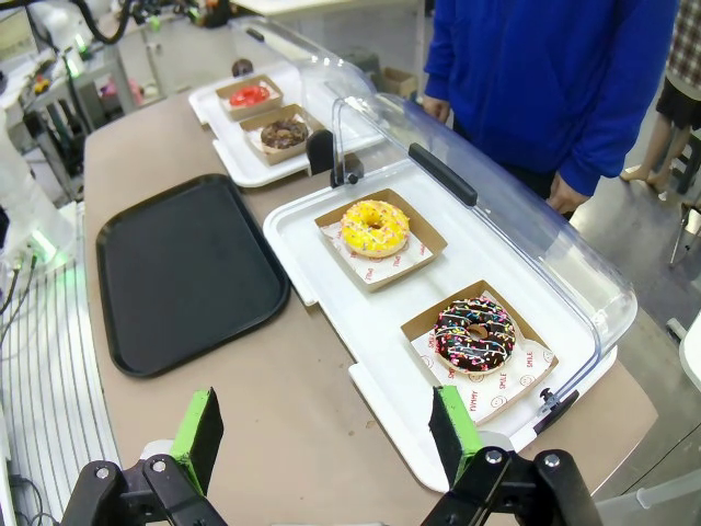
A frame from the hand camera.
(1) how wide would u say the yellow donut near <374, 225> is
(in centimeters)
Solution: 9.1 centimeters
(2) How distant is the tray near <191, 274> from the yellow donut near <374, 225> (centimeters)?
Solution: 27.3 centimeters
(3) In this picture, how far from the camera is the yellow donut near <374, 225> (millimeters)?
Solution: 546 millimeters
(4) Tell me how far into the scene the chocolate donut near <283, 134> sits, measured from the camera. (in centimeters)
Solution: 71.0 centimeters
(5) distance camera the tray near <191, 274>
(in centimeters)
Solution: 54.5 centimeters
